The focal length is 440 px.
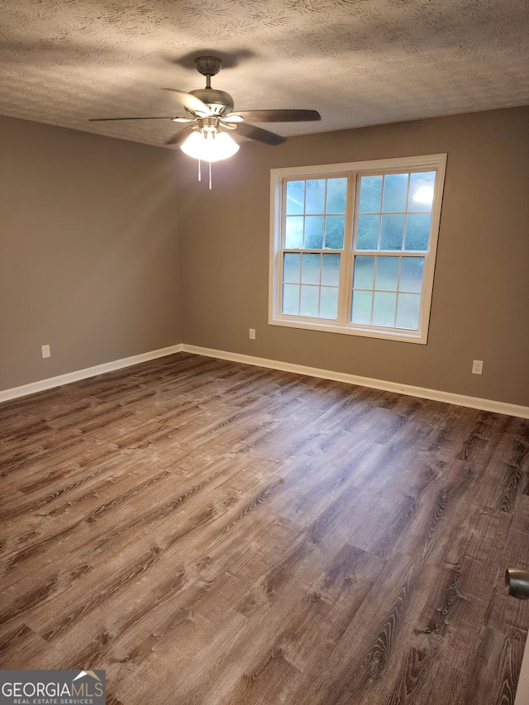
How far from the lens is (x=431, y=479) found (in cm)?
282

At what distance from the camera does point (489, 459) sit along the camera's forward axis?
122 inches

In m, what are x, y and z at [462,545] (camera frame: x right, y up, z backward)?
(1.00, -0.97, -2.22)

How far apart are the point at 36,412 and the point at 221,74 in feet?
9.91

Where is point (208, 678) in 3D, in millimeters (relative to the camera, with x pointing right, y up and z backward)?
(-192, -1125, -1518)

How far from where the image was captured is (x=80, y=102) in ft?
11.0

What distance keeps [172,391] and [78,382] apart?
108 cm

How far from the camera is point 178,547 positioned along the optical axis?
2.17 metres

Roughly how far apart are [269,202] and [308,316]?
1318mm

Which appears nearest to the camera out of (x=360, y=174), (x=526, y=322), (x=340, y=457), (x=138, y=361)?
(x=340, y=457)

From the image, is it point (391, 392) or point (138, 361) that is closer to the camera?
point (391, 392)

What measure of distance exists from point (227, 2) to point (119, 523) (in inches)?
100

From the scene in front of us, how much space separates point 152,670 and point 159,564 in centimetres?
53

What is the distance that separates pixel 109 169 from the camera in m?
4.64

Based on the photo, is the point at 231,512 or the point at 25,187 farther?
the point at 25,187

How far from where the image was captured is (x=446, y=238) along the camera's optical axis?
3926 millimetres

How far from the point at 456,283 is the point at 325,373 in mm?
1622

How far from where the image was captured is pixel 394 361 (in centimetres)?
439

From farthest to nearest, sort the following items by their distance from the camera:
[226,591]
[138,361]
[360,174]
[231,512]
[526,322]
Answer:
[138,361], [360,174], [526,322], [231,512], [226,591]

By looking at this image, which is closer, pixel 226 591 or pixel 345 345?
pixel 226 591

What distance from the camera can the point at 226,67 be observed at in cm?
270

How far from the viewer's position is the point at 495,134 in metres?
3.57

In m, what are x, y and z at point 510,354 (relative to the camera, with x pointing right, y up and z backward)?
(2.12, -0.02, -3.79)
